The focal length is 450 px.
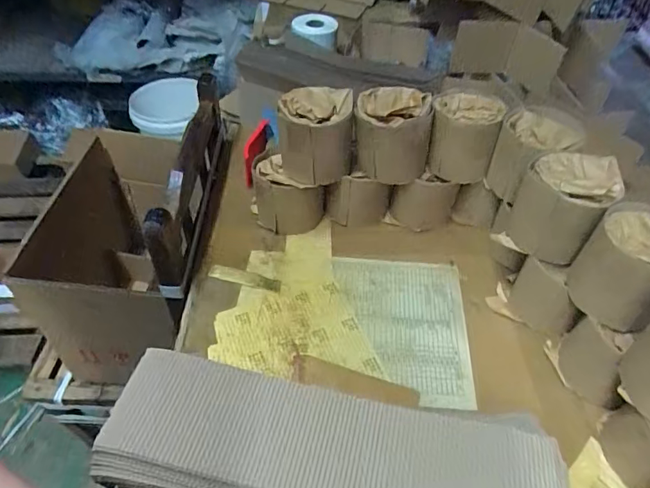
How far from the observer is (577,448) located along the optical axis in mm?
477

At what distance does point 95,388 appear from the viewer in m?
0.960

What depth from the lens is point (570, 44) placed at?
0.785m

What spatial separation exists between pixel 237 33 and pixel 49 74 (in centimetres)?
100.2

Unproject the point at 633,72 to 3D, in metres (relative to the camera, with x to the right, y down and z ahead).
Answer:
(1.012, -0.562, 1.401)

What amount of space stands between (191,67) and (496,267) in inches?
59.77

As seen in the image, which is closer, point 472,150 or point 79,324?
point 472,150

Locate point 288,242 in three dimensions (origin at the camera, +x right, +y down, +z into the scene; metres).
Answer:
(-0.055, -0.003, 0.684)

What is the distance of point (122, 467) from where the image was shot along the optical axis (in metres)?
0.397

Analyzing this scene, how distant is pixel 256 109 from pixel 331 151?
0.996ft

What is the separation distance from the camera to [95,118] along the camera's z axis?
215.4 centimetres

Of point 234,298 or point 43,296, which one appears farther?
point 43,296

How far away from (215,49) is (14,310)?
43.16 inches

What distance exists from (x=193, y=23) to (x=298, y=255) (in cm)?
146.1

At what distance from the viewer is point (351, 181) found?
2.062ft

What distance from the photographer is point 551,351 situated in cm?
54.3

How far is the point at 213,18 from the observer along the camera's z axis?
167.6 centimetres

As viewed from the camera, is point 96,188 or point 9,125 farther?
point 9,125

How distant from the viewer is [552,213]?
0.486 meters

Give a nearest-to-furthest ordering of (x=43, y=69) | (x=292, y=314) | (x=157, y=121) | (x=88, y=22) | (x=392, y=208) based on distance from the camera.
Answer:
1. (x=292, y=314)
2. (x=392, y=208)
3. (x=157, y=121)
4. (x=88, y=22)
5. (x=43, y=69)

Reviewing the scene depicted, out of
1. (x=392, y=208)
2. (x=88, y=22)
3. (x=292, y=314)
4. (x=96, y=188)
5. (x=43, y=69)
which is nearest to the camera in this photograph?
(x=292, y=314)

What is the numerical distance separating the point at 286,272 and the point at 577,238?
0.371 meters

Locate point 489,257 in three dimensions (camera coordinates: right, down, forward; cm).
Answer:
(23.6, 1.9, 63.3)
